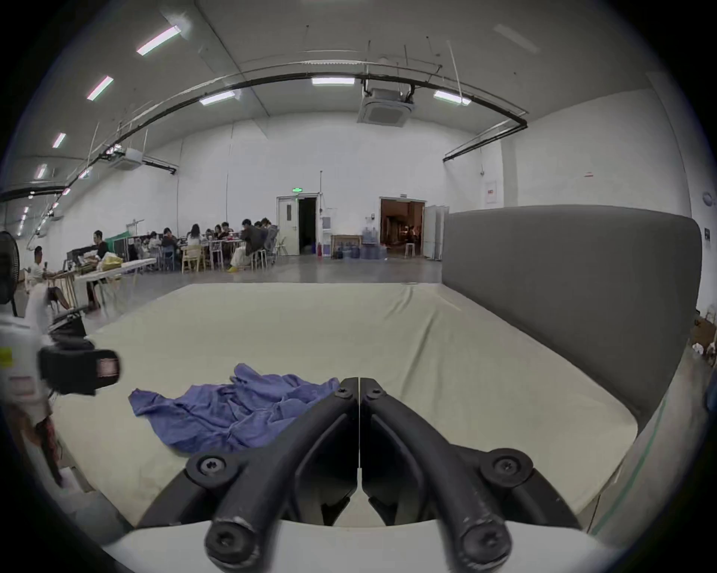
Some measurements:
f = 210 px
the surface at <418, 316> observed depth - 2.9 feet.
point-to-point distance the surface at <308, 106>–the surface at <419, 318> - 25.9 feet.
camera range to the surface at <294, 175> - 20.7 feet.
camera-nearest of the surface at <298, 111> and the surface at <419, 318> - The surface at <419, 318>.
the surface at <390, 337> ↔ the surface at <418, 316> distance - 0.8 feet.
nearest pick (the surface at <308, 106>, the surface at <453, 244>) - The surface at <453, 244>.
